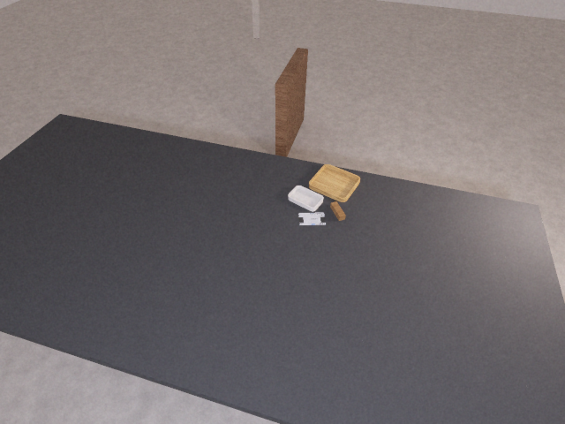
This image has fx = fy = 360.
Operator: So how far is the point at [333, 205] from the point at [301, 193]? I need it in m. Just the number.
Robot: 0.127
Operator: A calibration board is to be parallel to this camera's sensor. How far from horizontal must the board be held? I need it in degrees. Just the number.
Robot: 43
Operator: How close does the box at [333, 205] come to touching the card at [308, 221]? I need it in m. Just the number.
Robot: 0.032
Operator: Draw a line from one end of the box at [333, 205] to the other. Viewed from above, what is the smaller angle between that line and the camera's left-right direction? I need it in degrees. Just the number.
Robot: 70
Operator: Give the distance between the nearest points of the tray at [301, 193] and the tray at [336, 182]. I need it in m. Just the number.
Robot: 0.019
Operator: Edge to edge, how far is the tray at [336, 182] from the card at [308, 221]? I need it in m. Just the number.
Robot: 0.076
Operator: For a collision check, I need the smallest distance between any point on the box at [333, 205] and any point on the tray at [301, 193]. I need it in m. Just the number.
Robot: 0.032
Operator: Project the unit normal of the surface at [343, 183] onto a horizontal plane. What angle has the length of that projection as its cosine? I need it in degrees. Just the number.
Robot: 90
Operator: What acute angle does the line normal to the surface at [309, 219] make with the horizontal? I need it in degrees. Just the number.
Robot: 90
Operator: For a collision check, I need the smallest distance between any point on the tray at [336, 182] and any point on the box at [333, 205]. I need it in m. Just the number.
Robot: 0.023
